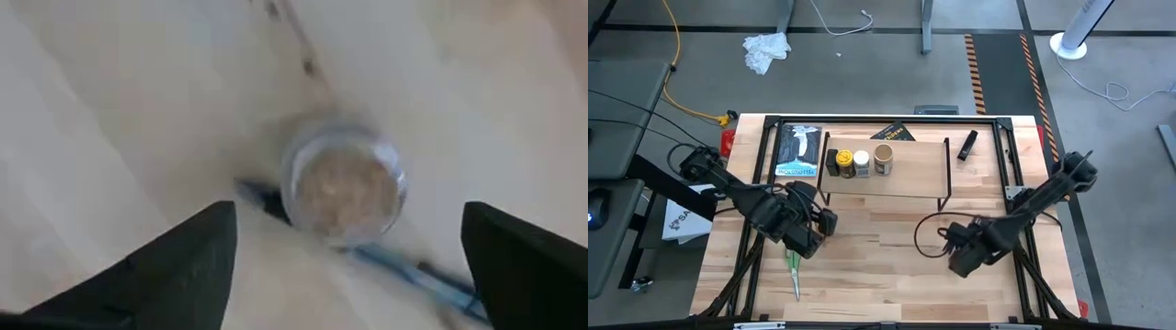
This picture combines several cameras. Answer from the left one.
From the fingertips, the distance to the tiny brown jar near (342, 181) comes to 7.7 centimetres.
